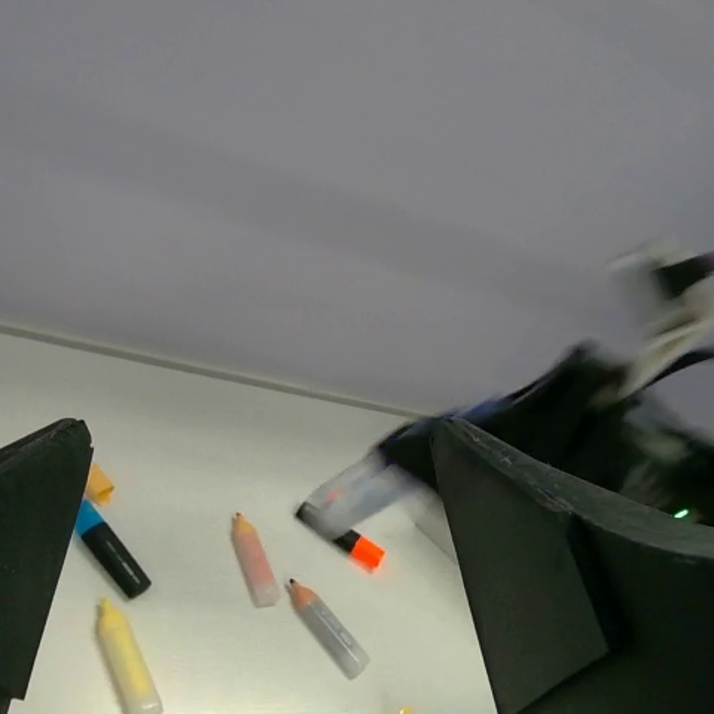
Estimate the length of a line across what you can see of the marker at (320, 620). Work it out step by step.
True size ~ 10.2 cm
Edges: (288, 582), (361, 670)
Size in the image = sqrt((361 - 288)**2 + (670 - 582)**2) = 114 px
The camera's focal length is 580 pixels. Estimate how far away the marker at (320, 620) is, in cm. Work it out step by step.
Depth = focal length * true size / size in the image = 580 * 10.2 / 114 = 51.9 cm
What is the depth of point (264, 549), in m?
0.593
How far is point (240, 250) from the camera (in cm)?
74.5
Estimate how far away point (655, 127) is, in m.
0.741
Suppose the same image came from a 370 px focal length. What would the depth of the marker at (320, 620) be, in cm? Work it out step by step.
Depth = focal length * true size / size in the image = 370 * 10.2 / 114 = 33.1 cm
